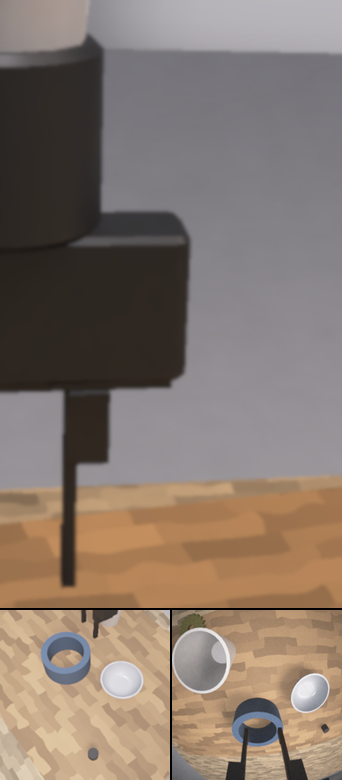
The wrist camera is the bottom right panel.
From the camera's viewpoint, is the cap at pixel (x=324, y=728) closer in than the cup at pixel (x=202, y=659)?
No
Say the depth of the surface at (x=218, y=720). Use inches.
Approx. 9.8 in
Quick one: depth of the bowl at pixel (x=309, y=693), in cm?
Approx. 21.4 cm
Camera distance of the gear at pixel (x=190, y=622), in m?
Approx. 0.136 m
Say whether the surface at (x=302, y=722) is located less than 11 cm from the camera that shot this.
No
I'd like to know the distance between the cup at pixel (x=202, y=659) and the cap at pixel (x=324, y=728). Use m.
Approx. 0.337 m
